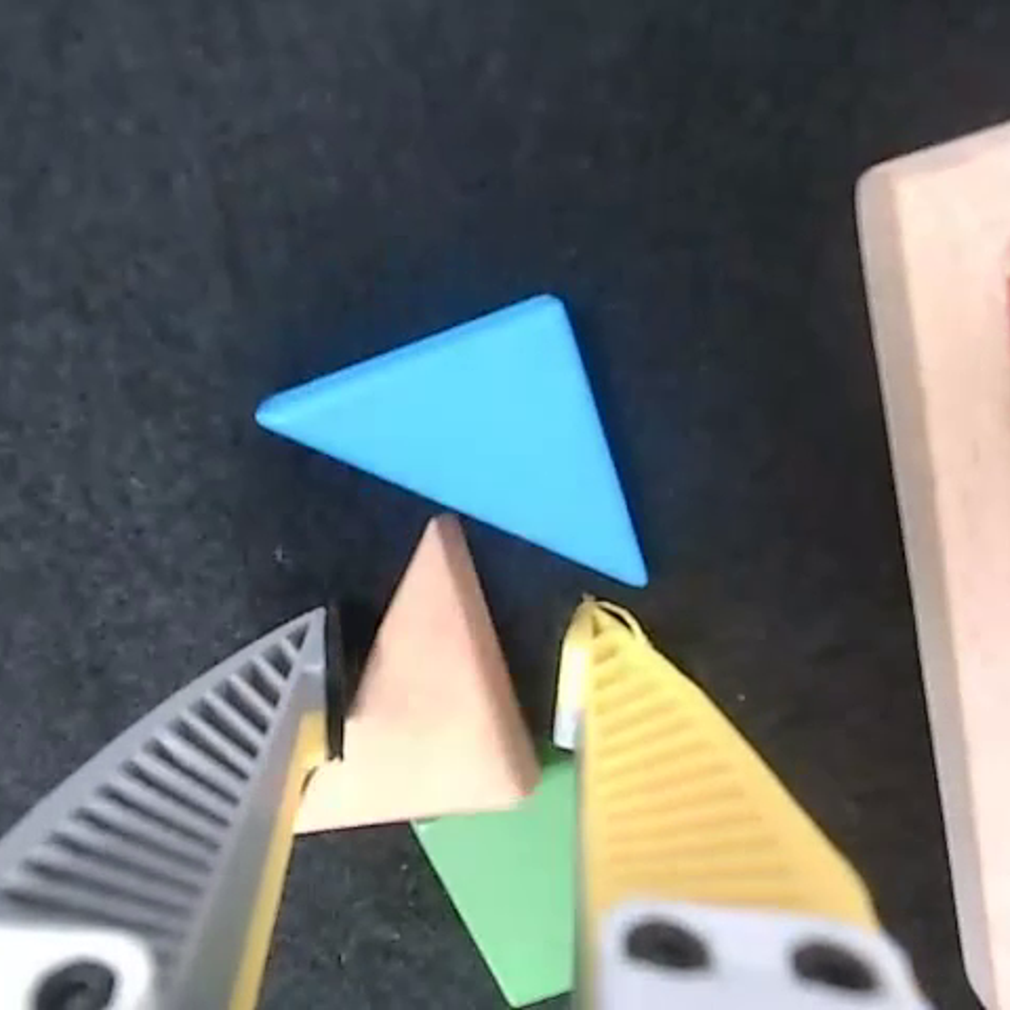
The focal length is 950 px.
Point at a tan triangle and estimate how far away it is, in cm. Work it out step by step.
Location: (438, 745)
Endpoints: (367, 669), (530, 743)
Apparent size = √((530 - 367)² + (743 - 669)²) = 179 px
Physical size ≈ 2.2 cm
Depth = focal length · physical size / apparent size = 950 · 2.2 / 179 = 11.7 cm
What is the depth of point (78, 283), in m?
0.097
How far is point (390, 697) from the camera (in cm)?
11.5
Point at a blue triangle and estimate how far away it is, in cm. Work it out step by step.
Location: (476, 415)
Endpoints: (448, 505), (535, 298)
Apparent size = √((535 - 448)² + (505 - 298)²) = 225 px
Physical size ≈ 2.2 cm
Depth = focal length · physical size / apparent size = 950 · 2.2 / 225 = 9.3 cm
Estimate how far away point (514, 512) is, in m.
0.098
